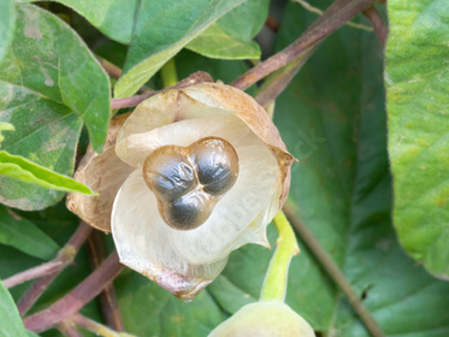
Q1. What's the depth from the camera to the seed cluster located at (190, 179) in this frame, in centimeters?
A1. about 14.2 centimeters

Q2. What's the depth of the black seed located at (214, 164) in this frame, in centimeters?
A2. about 14.3 centimeters

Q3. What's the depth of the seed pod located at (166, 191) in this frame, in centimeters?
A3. about 14.2 centimeters

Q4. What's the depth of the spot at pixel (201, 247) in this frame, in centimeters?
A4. about 14.9 centimeters

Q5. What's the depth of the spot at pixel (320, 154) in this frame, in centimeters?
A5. about 19.4 centimeters

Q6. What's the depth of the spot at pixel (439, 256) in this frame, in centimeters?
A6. about 17.0 centimeters

